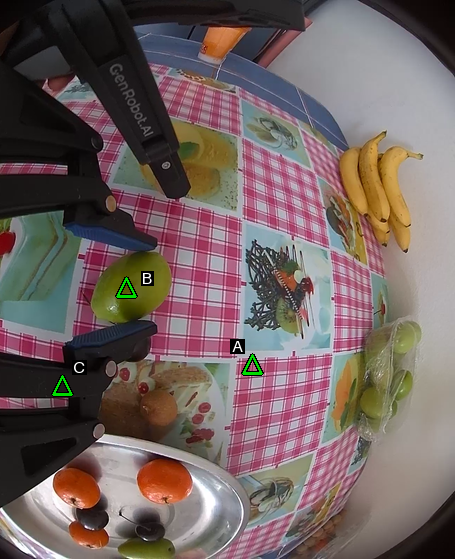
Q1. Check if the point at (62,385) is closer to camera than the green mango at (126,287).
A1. yes

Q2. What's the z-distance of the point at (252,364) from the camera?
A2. about 0.168m

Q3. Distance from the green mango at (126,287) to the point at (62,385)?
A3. about 0.068m

